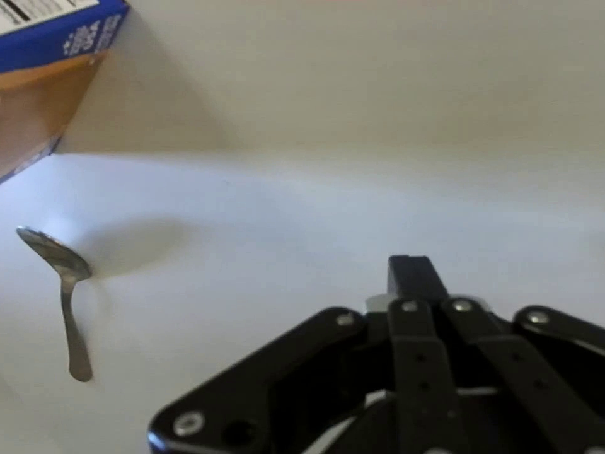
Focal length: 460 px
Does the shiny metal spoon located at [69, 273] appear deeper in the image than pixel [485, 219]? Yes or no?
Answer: Yes.
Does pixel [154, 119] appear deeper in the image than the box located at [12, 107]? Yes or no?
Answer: Yes.
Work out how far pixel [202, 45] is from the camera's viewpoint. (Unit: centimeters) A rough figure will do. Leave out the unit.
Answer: 17
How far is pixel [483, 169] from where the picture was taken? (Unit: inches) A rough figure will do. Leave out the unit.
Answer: 6
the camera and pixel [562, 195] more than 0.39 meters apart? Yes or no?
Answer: No.
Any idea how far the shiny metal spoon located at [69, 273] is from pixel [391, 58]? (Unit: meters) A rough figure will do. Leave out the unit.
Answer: 0.22
